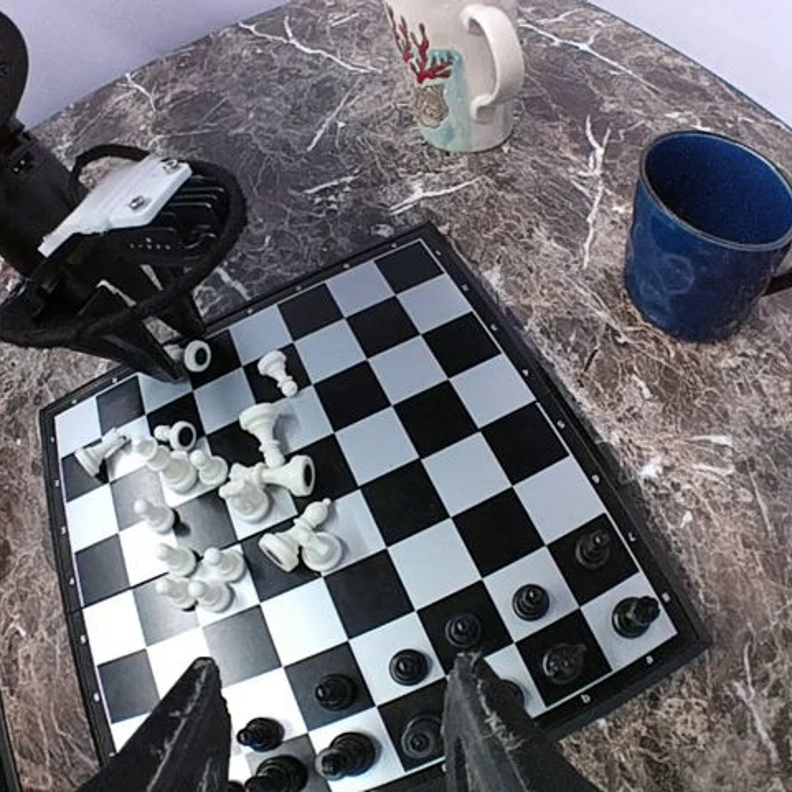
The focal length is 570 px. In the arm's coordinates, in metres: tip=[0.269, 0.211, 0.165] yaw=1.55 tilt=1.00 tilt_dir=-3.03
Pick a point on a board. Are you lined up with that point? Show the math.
Board: at (461, 474)
Where the gripper would land if lowered vertically: (406, 692)
Gap right in the image ≈ 0.030 m
Gap up in the image ≈ 0.097 m
Image right, in the arm's axes = (cos(yaw), sin(yaw)) = (cos(1.55), sin(1.55)) = (0.021, 1.000)
Image up, in the arm's axes = (-sin(yaw), cos(yaw)) = (-1.000, 0.021)
Move = gap right * image right + gap up * image up = 0.030 * (0.021, 1.000) + 0.097 * (-1.000, 0.021) = (-0.096, 0.032) m
New position = tip + move = (0.269, 0.211) + (-0.096, 0.032) = (0.173, 0.243) m
Distance to move = sqrt((-0.096)^2 + 0.032^2) = 0.101 m
Lined up (within 0.02 m)? 0.101 >= 0.02, so no
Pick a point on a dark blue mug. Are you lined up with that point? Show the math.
Dark blue mug: at (718, 218)
Where the gripper would land if lowered vertically: (406, 692)
Gap right in the image ≈ 0.202 m
Gap up in the image ≈ 0.219 m
Image right, in the arm's axes = (cos(yaw), sin(yaw)) = (cos(1.55), sin(1.55)) = (0.021, 1.000)
Image up, in the arm's axes = (-sin(yaw), cos(yaw)) = (-1.000, 0.021)
Move = gap right * image right + gap up * image up = 0.202 * (0.021, 1.000) + 0.219 * (-1.000, 0.021) = (-0.215, 0.207) m
New position = tip + move = (0.269, 0.211) + (-0.215, 0.207) = (0.054, 0.418) m
Distance to move = sqrt((-0.215)^2 + 0.207^2) = 0.298 m
Lined up (within 0.02 m)? 0.298 >= 0.02, so no
